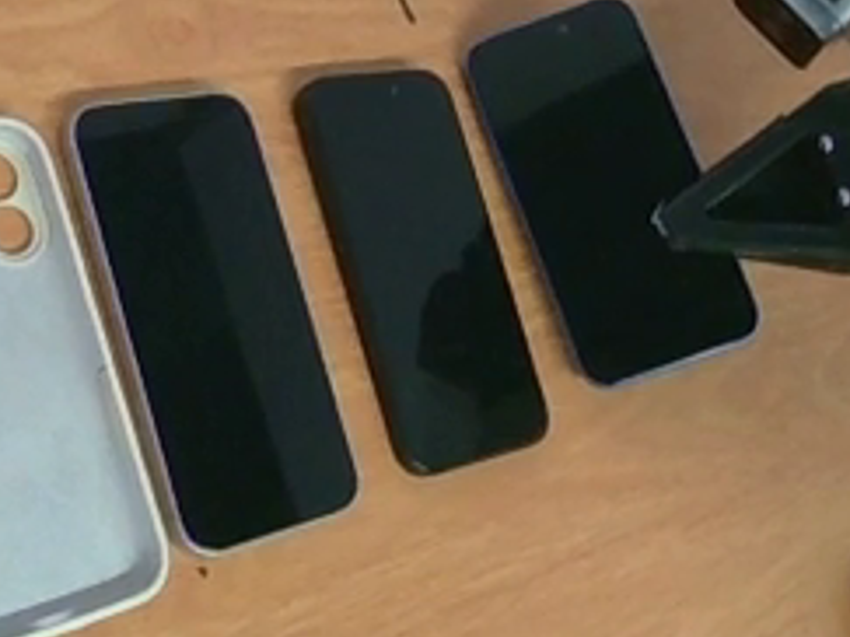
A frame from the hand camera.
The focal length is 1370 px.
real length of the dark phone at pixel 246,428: 14.4 cm.
